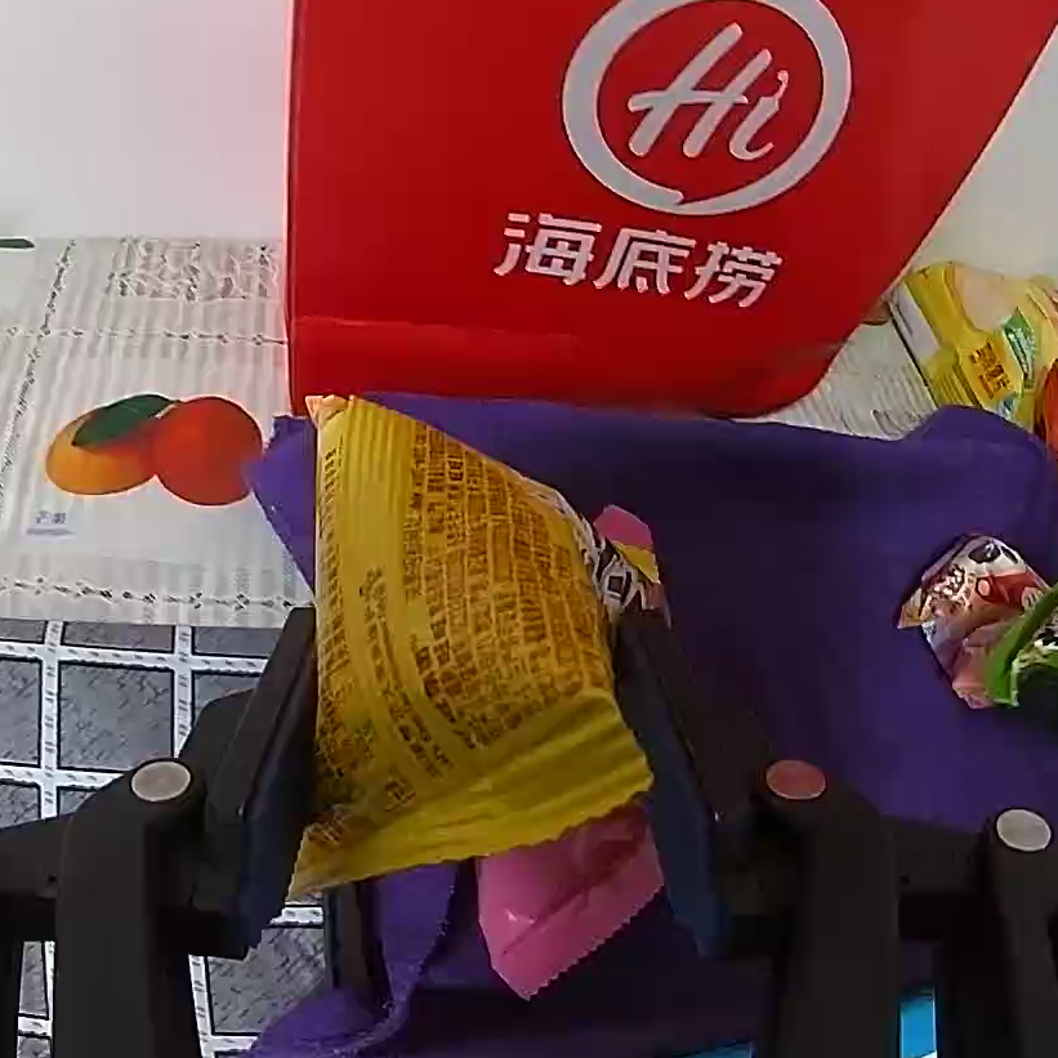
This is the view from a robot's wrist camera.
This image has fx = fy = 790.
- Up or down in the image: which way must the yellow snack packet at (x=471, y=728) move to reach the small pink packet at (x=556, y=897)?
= down
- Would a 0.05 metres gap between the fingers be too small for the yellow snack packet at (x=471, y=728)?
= No.
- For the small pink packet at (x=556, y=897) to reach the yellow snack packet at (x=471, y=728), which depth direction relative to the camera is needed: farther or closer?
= closer
